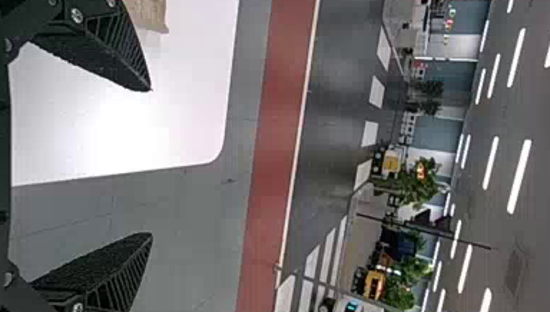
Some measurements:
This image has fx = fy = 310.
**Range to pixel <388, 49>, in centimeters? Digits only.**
767

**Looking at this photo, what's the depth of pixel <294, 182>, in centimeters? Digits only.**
321

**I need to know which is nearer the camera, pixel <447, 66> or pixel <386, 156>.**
pixel <386, 156>

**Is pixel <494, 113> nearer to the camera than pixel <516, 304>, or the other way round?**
pixel <516, 304>

